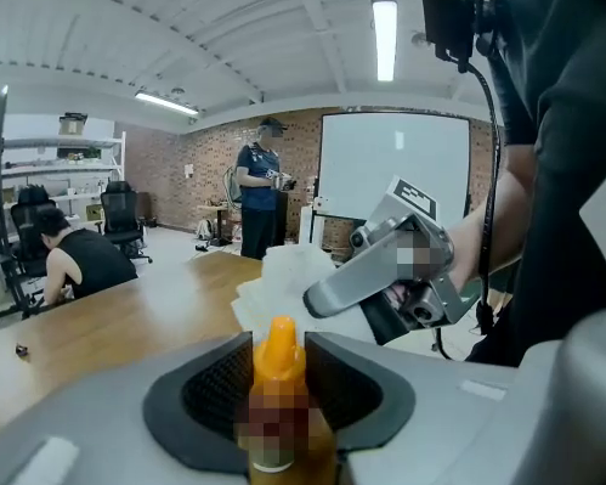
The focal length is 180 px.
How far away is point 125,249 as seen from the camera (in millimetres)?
1818

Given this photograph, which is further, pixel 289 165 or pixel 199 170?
pixel 199 170

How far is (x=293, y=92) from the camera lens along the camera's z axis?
2674 millimetres

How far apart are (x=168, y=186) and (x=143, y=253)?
229.1cm

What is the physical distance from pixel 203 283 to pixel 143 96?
311.1 cm

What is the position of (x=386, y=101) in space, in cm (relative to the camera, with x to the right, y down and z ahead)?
(129.2, -207.4, 226.4)

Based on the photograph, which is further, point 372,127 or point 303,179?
point 303,179

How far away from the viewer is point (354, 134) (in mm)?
1337

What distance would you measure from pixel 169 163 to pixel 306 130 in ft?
11.27

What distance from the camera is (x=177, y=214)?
148.46 inches

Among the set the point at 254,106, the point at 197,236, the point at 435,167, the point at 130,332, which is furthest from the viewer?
the point at 197,236

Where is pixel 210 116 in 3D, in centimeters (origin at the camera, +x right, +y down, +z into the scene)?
(-186.5, -268.7, 311.6)

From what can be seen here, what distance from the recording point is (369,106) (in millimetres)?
2356

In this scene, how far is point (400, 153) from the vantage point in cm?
125.4

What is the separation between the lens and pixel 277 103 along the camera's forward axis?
8.943ft

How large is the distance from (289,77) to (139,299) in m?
3.38

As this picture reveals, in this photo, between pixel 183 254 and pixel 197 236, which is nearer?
pixel 183 254

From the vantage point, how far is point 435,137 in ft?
3.69

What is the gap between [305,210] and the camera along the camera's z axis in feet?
8.67

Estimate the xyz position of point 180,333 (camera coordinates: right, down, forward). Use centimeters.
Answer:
(-20.7, 15.9, 25.4)

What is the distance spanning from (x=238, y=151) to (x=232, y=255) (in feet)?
10.41

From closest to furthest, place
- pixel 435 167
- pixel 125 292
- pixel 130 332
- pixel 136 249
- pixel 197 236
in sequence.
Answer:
pixel 130 332
pixel 125 292
pixel 435 167
pixel 136 249
pixel 197 236

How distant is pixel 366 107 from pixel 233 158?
2445 millimetres
